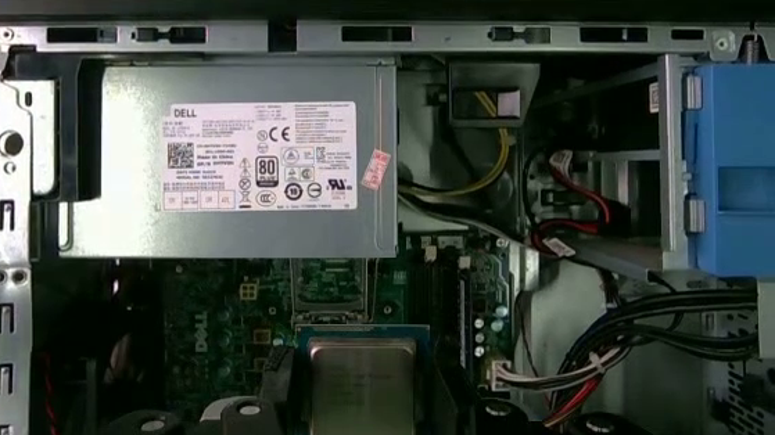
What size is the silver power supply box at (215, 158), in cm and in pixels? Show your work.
Actual size ~ 11.6 cm
Edge pixels: (100, 158), (394, 158)
Size in pixels = 394 - 100 = 294 px
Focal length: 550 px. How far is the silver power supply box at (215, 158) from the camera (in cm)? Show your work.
Depth = focal length * actual size / size in pixels = 550 * 11.6 / 294 = 21.7 cm
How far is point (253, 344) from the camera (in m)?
0.35
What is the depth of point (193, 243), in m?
0.22
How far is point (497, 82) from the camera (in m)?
0.22
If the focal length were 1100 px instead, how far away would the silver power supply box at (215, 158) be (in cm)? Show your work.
Depth = focal length * actual size / size in pixels = 1100 * 11.6 / 294 = 43.4 cm
